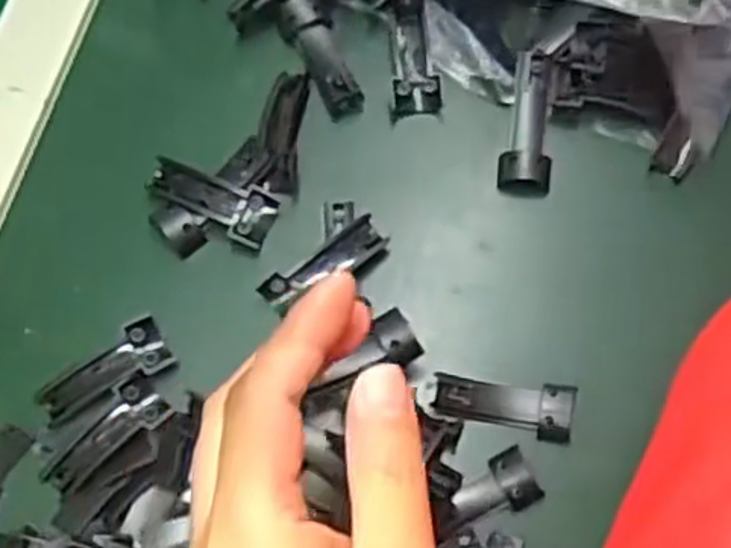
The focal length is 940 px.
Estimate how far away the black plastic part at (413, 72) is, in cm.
45.4
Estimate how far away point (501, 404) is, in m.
0.403
